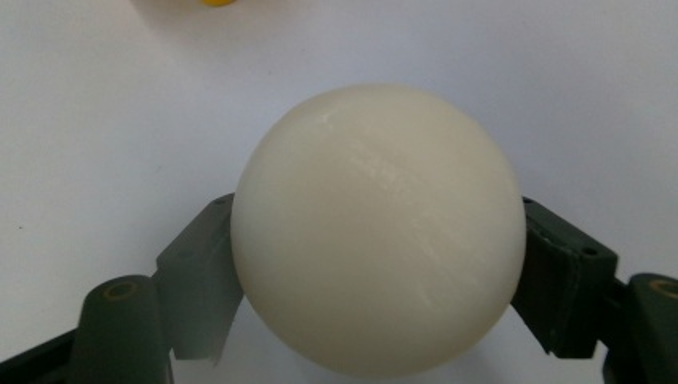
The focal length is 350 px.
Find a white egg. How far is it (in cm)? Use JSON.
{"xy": [378, 221], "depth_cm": 6.5}
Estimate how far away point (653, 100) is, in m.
0.152
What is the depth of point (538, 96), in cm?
15.5
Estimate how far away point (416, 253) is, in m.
0.064
